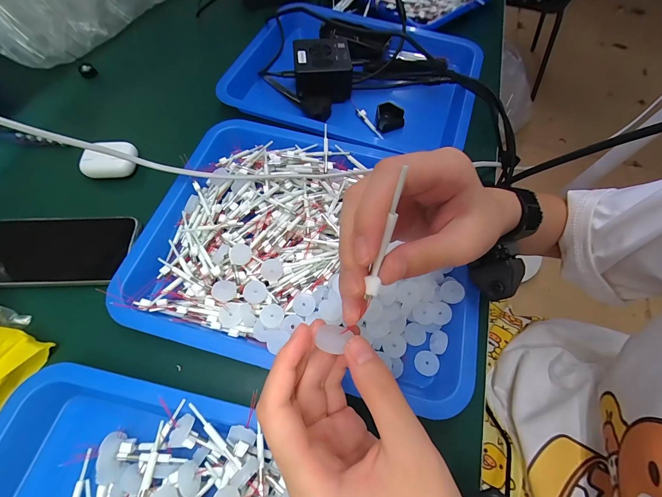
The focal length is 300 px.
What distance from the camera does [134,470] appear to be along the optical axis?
0.220 metres

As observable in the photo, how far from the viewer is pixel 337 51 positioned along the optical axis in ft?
1.311

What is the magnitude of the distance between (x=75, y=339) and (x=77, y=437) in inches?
3.46

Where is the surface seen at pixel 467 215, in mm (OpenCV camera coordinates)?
(74, -18, 161)

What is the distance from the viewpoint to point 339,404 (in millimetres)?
178

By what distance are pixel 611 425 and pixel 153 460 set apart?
16.02 inches

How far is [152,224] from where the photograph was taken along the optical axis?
0.303 metres

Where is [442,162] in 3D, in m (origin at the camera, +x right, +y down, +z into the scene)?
(0.052, -0.040, 0.137)

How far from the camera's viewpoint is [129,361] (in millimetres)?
274

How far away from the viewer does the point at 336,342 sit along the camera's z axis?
6.05 inches

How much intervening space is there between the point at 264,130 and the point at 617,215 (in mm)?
374

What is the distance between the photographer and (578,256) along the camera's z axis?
1.005 ft

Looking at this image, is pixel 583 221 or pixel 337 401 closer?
pixel 337 401

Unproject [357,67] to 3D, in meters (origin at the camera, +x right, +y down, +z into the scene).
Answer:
(0.039, -0.268, 0.437)

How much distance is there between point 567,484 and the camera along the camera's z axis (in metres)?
0.324

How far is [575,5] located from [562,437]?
7.570ft

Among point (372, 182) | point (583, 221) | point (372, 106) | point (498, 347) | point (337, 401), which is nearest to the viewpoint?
point (372, 182)

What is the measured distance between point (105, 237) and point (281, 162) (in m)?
0.203

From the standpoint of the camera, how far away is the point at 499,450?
37.5cm

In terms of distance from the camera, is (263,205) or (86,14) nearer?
(263,205)

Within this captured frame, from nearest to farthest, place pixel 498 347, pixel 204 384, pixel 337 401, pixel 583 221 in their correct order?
pixel 337 401 < pixel 204 384 < pixel 583 221 < pixel 498 347

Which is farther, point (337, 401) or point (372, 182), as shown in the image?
point (337, 401)

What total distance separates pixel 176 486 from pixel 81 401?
11.9cm
